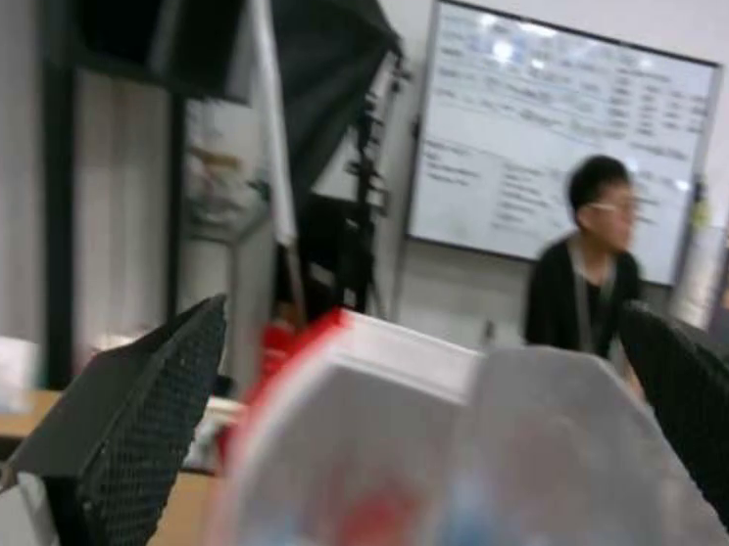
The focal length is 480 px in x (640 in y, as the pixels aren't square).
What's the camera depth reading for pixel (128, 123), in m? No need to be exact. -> 1.0
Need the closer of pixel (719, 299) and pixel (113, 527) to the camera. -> pixel (113, 527)
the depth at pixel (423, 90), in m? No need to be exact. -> 2.3
